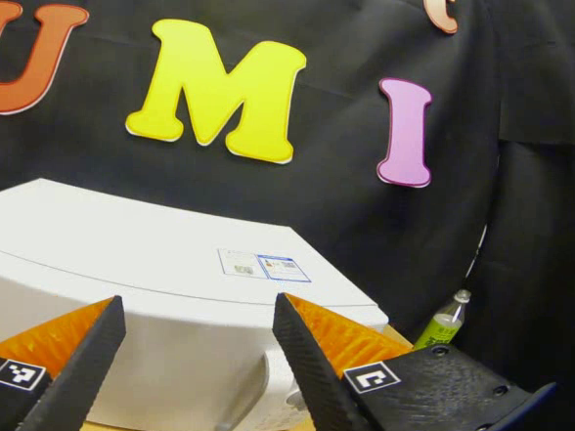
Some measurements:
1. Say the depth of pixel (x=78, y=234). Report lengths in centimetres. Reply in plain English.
From the viewpoint of this photo, pixel (x=78, y=234) is 23 centimetres away.
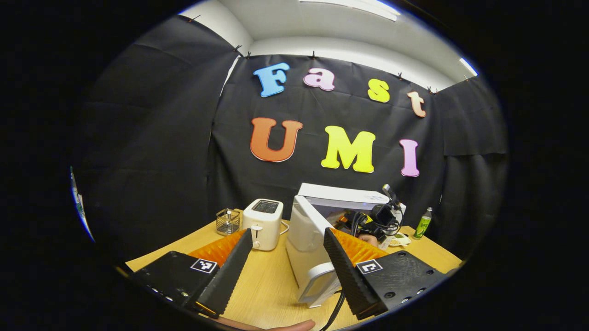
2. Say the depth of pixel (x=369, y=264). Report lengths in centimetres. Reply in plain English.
From the viewpoint of this photo, pixel (x=369, y=264) is 6 centimetres away.
